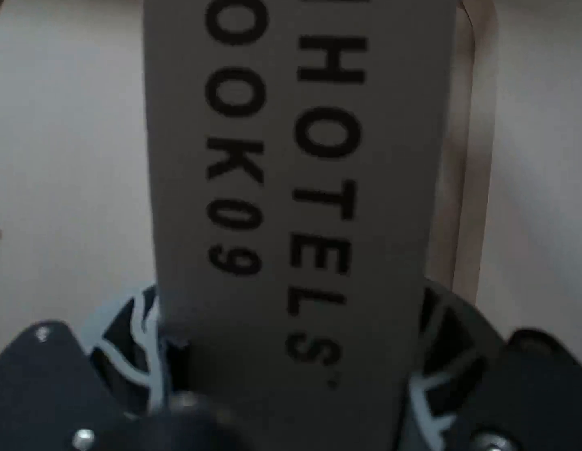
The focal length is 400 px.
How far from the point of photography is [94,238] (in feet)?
4.98

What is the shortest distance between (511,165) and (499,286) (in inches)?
19.96

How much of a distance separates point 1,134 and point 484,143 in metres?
1.97

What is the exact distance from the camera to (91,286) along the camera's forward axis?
1545mm

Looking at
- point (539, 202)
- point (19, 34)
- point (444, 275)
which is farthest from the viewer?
point (444, 275)

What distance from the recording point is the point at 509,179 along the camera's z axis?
62.20 inches

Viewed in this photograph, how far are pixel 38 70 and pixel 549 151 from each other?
2.15 m

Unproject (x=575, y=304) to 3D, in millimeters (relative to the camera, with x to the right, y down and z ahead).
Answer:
(1304, 390, 1732)

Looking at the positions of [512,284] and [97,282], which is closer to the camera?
[97,282]

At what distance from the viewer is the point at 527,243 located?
1636mm

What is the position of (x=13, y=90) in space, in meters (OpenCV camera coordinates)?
(-1.094, -0.501, 1.380)

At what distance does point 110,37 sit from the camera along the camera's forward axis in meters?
1.41

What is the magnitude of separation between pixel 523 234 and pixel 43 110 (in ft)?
6.62

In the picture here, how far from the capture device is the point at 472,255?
166.3 cm

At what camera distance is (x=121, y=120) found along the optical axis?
1465 mm

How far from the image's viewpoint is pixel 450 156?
1.73m

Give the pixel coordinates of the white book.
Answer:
(304, 93)

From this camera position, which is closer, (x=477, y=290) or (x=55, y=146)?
(x=55, y=146)
